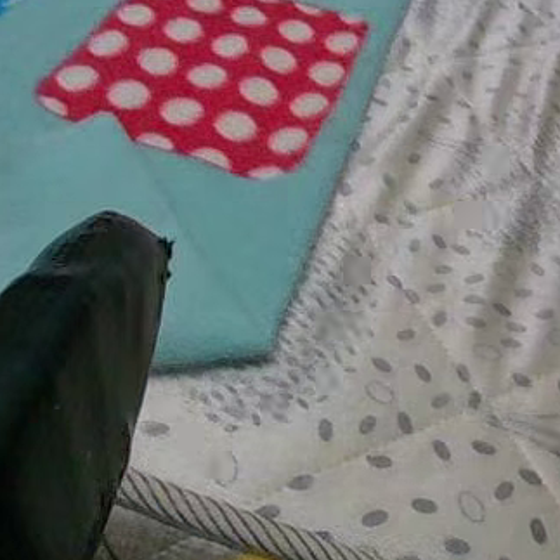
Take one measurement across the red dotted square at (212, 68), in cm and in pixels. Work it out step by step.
True size ≈ 13.1 cm
Endpoints: (94, 30), (333, 108)
Size in pixels = √((333 - 94)² + (108 - 30)²) = 251 px
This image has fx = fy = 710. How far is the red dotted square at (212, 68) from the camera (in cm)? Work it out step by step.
Distance from the camera = focal length · true size / size in pixels = 710 · 13.1 / 251 = 37.1 cm
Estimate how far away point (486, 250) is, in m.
0.32
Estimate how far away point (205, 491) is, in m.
0.23
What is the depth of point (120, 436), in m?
0.08
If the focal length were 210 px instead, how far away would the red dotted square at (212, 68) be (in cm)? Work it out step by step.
Distance from the camera = focal length · true size / size in pixels = 210 · 13.1 / 251 = 11.0 cm
